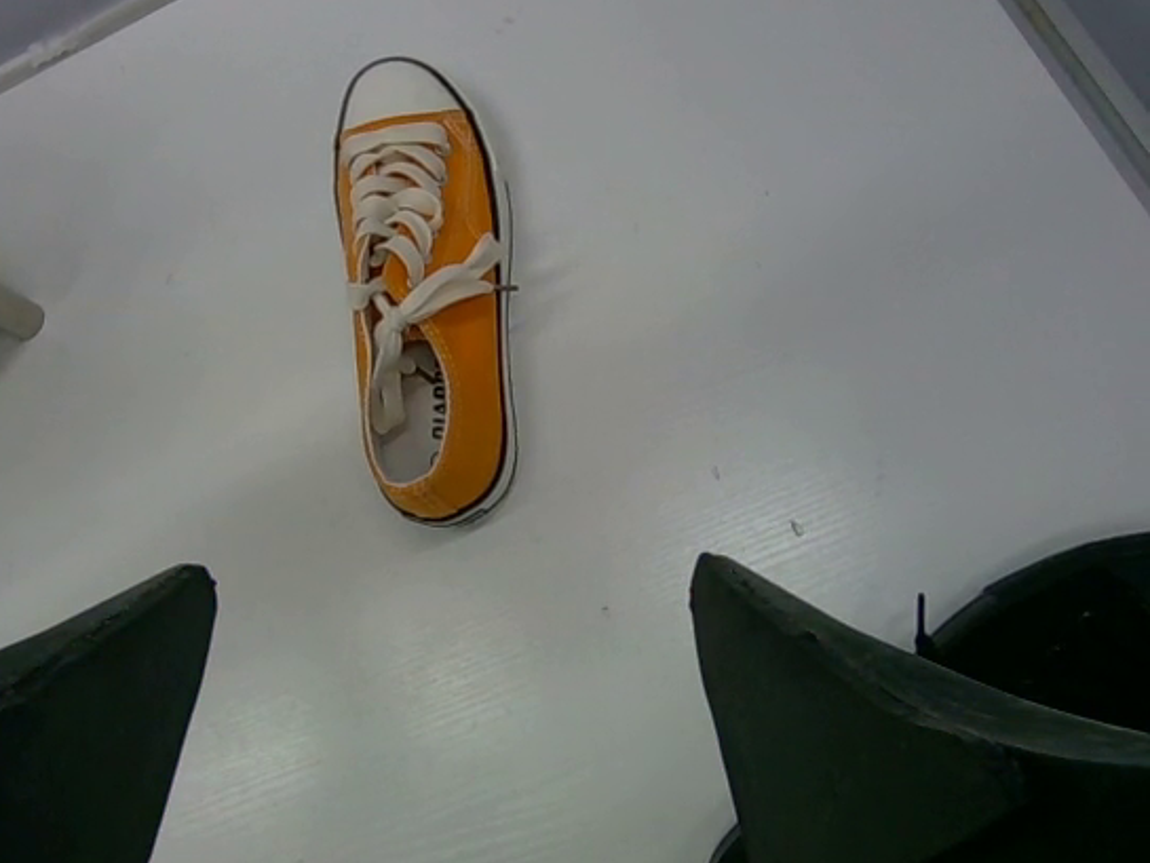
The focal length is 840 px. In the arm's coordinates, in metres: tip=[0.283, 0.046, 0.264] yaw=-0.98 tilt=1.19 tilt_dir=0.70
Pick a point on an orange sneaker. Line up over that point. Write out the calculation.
Orange sneaker: pixel (425, 222)
Where the gripper would land: (610, 670)
Gap right in the image ≈ -0.064 m
Gap up in the image ≈ 0.195 m
Image right, in the arm's axes = (cos(yaw), sin(yaw)) = (cos(-0.98), sin(-0.98)) = (0.557, -0.830)
Image up, in the arm's axes = (-sin(yaw), cos(yaw)) = (0.830, 0.557)
Move = gap right × image right + gap up × image up = -0.064 × (0.557, -0.830) + 0.195 × (0.830, 0.557) = (0.126, 0.162) m
New position = tip + move = (0.283, 0.046) + (0.126, 0.162) = (0.409, 0.208) m
Distance to move = √(0.126² + 0.162²) = 0.205 m
Lined up before the move (within 0.02 m)? 0.205 ≥ 0.02, so no
